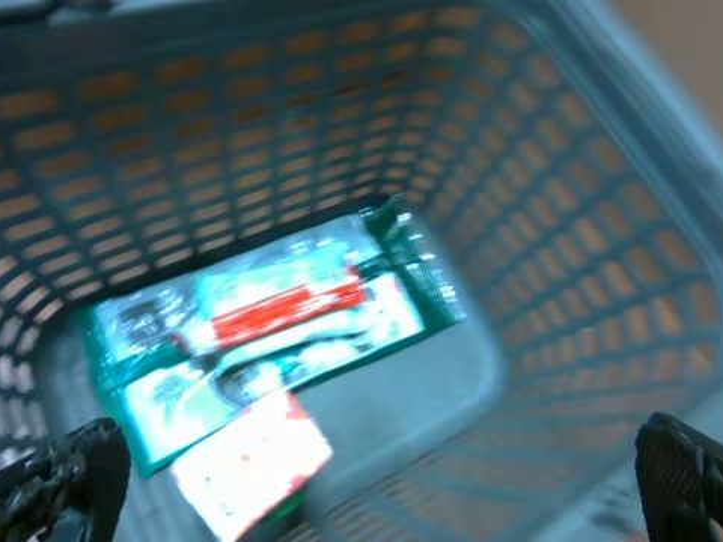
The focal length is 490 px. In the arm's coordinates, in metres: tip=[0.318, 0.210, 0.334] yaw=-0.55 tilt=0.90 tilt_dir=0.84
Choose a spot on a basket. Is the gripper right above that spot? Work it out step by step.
Basket: at (139, 136)
Where the gripper would land: (301, 475)
Offset right in the image ≈ -0.111 m
Offset up in the image ≈ 0.177 m
Image right, in the arm's axes = (cos(yaw), sin(yaw)) = (cos(-0.55), sin(-0.55)) = (0.853, -0.523)
Image up, in the arm's axes = (-sin(yaw), cos(yaw)) = (0.523, 0.853)
Move = offset right × image right + offset up × image up = -0.111 × (0.853, -0.523) + 0.177 × (0.523, 0.853) = (-0.002, 0.209) m
Goal = tip + move = (0.318, 0.210) + (-0.002, 0.209) = (0.316, 0.419) m
Length of the move = √((-0.002)² + 0.209²) = 0.209 m
Lined up (within 0.02 m)? 0.209 ≥ 0.02, so no
